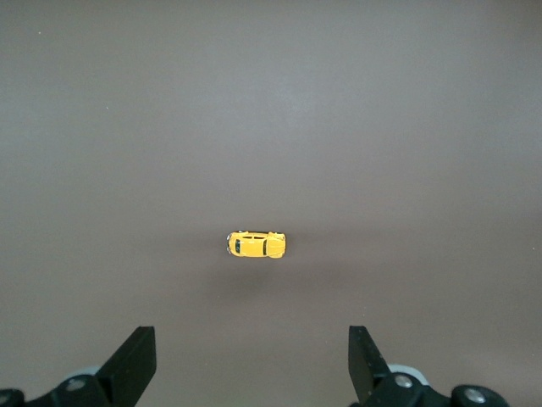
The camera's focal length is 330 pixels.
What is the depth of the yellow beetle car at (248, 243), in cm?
61.4
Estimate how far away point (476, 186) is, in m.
0.607
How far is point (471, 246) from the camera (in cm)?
62.5
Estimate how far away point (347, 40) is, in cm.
57.2
